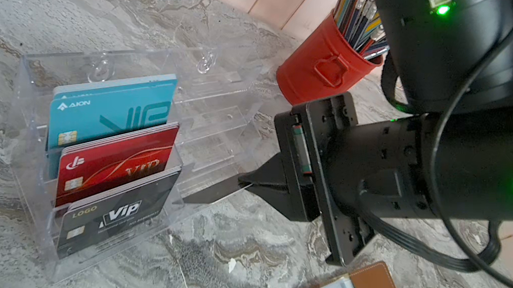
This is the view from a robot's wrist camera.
Prompt: If this photo were flipped vertically, top to bottom, would the red cup be on the left or right side of the red card @ column 101, row 164?
Response: right

Prompt: Turn this picture upside down. Is the red cup then on the right or left of the red card @ column 101, row 164?
Response: left

Prompt: To touch the red cup, would the camera have to travel farther than the red card @ column 101, row 164 is from it?
Response: yes

